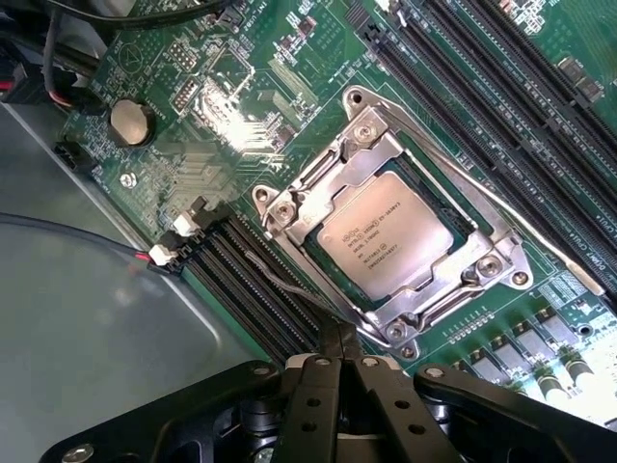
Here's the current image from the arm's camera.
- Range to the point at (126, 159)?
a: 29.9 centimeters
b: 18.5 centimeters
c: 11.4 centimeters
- b: 18.5 centimeters
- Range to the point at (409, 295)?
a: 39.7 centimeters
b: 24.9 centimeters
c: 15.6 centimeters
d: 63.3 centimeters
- c: 15.6 centimeters
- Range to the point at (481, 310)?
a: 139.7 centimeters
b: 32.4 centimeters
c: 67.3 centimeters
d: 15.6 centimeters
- d: 15.6 centimeters
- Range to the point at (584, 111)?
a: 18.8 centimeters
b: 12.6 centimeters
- b: 12.6 centimeters
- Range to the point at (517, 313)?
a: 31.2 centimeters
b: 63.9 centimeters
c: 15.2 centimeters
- c: 15.2 centimeters
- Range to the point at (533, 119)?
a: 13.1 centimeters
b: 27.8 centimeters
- a: 13.1 centimeters
